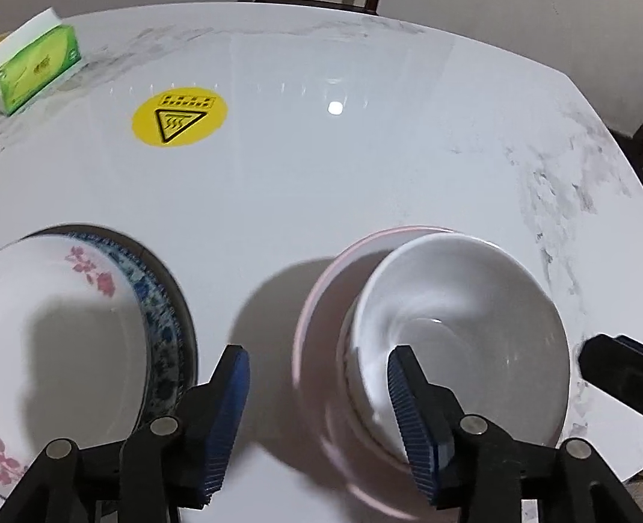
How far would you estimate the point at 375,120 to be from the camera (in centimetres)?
36.8

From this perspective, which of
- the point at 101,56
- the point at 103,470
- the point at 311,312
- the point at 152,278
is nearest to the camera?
the point at 103,470

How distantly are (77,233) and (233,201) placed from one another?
0.125 meters

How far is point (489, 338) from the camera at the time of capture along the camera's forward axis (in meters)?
0.190

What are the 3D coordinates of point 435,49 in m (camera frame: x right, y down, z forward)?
(0.181, -0.336, 0.498)

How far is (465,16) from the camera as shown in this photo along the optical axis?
3.340ft

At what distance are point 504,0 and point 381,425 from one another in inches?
56.06

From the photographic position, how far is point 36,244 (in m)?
0.197

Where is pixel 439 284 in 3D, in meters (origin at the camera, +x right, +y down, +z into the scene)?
(0.063, 0.012, 0.189)

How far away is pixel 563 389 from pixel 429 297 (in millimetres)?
88

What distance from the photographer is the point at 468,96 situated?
0.435 meters

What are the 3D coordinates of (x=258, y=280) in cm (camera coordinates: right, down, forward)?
(-4.4, 1.3, 25.7)

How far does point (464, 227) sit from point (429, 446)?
0.270 metres

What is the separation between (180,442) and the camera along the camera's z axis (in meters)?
0.072

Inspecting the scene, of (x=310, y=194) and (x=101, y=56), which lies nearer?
(x=310, y=194)

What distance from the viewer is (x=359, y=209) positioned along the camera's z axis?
11.91 inches

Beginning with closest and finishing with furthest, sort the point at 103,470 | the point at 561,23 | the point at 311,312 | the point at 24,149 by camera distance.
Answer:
1. the point at 103,470
2. the point at 311,312
3. the point at 24,149
4. the point at 561,23

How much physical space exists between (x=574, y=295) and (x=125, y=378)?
37.9 cm

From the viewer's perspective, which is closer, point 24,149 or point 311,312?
point 311,312

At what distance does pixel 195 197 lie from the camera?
0.931ft

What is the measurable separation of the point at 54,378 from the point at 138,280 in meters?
0.091

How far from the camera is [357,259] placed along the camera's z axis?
7.04 inches

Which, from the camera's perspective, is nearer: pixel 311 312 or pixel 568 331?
pixel 311 312
